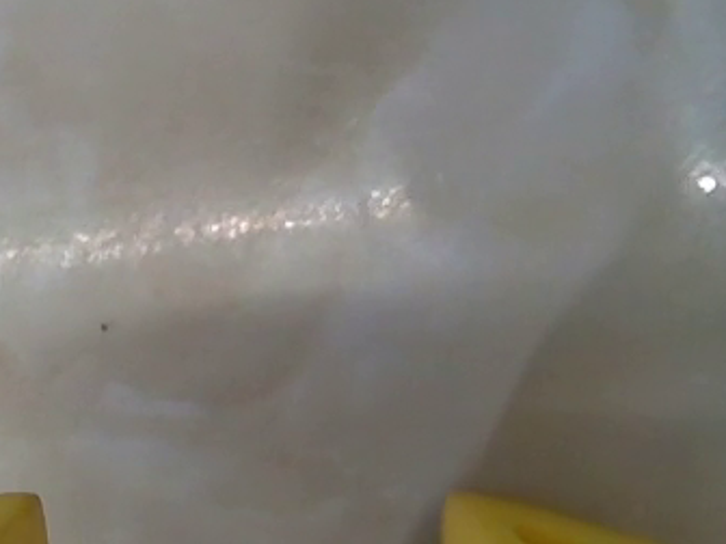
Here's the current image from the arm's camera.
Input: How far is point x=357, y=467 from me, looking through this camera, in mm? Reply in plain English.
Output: From the viewpoint of this photo, point x=357, y=467 is 100 millimetres away.
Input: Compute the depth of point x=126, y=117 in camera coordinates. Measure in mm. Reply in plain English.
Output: The range from the camera to point x=126, y=117 is 96 millimetres.
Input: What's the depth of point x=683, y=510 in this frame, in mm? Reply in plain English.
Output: The estimated depth of point x=683, y=510 from the camera is 95 millimetres.
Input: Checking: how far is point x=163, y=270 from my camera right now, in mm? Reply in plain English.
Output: In this image, the depth of point x=163, y=270 is roughly 99 millimetres.
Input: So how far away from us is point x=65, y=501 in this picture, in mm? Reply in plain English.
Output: The camera's distance to point x=65, y=501 comes out to 108 millimetres.
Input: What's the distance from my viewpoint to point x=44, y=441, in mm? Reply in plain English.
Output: The z-distance from the camera to point x=44, y=441 is 107 millimetres.
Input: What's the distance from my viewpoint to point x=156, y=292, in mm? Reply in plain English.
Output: Measured from the camera, point x=156, y=292 is 100 millimetres away.
